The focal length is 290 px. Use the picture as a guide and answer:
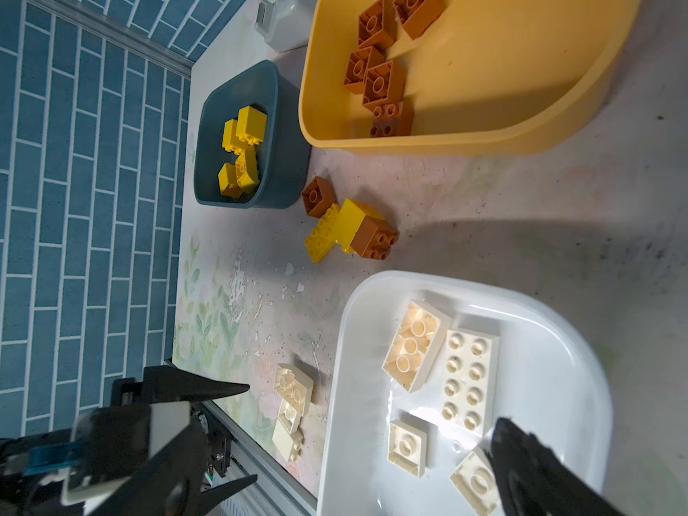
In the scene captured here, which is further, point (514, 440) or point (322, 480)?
point (322, 480)

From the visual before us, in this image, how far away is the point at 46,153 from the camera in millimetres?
612

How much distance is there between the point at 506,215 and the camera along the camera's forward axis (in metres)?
0.215

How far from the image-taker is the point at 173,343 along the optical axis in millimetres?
792

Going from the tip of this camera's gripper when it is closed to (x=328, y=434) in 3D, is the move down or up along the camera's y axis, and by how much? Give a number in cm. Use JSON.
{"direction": "down", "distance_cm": 8.2}

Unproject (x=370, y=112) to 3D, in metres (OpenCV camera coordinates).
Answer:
(0.028, -0.142, 0.309)

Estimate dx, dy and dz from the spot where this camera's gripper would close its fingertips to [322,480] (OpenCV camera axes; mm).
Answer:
(-17, 118, 142)

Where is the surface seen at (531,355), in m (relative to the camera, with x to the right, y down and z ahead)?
(0.127, 0.062, 0.194)

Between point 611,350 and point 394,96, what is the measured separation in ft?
0.797

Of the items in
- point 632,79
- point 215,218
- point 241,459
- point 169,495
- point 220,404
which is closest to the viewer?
point 169,495

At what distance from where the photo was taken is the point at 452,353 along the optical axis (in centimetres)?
21.2

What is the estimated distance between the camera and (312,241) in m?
0.355

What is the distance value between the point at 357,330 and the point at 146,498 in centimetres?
18.5

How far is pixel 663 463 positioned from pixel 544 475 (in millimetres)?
158

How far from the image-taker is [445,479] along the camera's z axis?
0.743 feet

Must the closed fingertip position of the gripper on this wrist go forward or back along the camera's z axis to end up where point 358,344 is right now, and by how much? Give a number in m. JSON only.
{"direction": "forward", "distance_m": 0.151}

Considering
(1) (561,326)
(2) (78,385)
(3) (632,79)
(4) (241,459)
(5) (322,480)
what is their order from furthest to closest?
(2) (78,385) > (4) (241,459) > (5) (322,480) > (3) (632,79) > (1) (561,326)

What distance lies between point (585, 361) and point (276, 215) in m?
0.384

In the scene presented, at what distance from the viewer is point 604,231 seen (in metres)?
0.177

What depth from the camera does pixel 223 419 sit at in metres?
0.503

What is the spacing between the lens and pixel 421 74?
272 mm

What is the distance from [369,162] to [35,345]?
787mm

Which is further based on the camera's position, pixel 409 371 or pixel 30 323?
pixel 30 323

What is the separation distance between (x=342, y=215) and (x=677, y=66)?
0.758 feet

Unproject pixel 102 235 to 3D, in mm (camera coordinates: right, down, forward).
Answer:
(-566, -49, 681)

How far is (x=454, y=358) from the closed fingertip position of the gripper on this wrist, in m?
0.143

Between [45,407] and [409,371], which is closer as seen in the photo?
[409,371]
